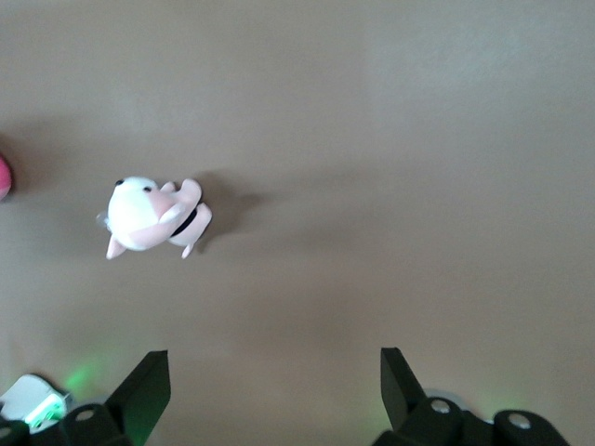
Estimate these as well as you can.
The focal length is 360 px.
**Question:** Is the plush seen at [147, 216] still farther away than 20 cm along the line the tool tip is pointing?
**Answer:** yep

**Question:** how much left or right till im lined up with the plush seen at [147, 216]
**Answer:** 21.8 cm left

